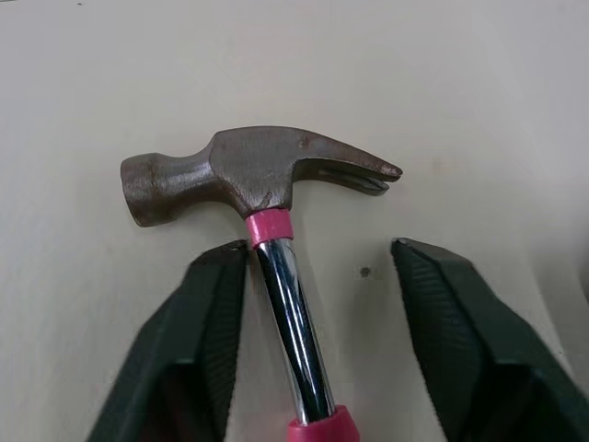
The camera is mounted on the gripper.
Question: What's the distance to the surface at <382, 291> from the camera position?
Answer: roughly 10.7 cm

Question: How far does the camera sit from the hammer located at <259, 169>?
Answer: roughly 10.2 cm

Question: How far is the surface at <81, 414> from where the picture was taken?
Answer: roughly 9.5 cm

Question: i need the depth for the surface at <521, 229>
Answer: roughly 11.4 cm

Question: Quick one: the surface at <381, 401> nearer the lens than the surface at <140, 144>?
Answer: yes

Question: Estimate the true distance between the hammer located at <259, 169> and the surface at <81, 414>.
Answer: roughly 8.0 cm

Question: Is the gap between the camera and the surface at <390, 261> smaller than 30 cm?
Answer: yes

Question: Does the surface at <197, 190> lie beyond 4.9 cm of the camera?
Answer: yes

